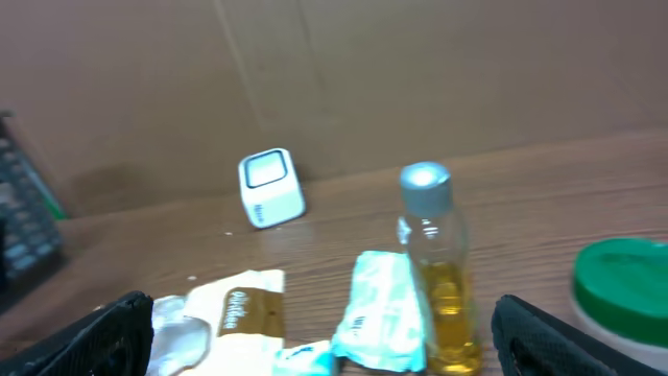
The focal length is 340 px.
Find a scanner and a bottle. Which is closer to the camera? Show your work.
Scanner: at (270, 188), depth ≈ 53.3 cm
Bottle: at (433, 272), depth ≈ 21.6 cm
Depths: 21.6 < 53.3
Answer: bottle
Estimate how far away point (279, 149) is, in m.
0.600
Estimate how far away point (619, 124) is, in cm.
50.8
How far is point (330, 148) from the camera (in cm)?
63.9
